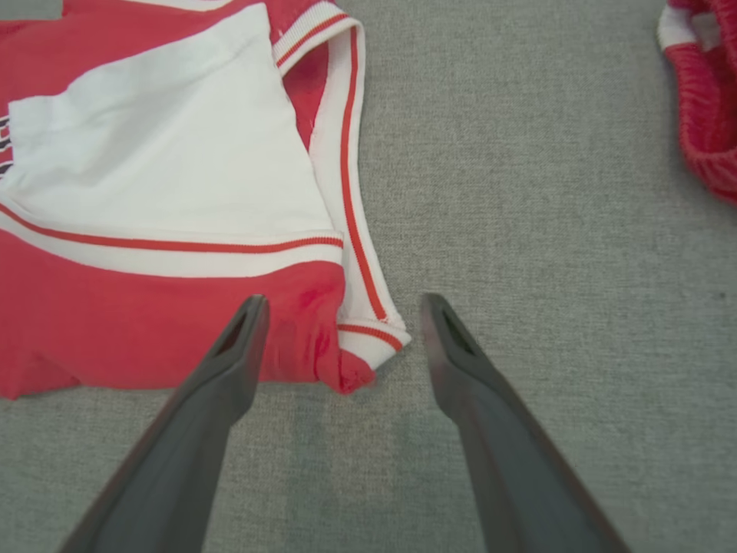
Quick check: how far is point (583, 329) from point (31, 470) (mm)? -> 232 mm
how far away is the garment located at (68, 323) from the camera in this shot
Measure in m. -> 0.138 m
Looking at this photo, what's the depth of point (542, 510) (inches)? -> 2.3 in
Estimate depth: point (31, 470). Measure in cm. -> 14.5 cm
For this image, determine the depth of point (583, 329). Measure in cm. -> 14.7 cm
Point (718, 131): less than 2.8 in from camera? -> nope
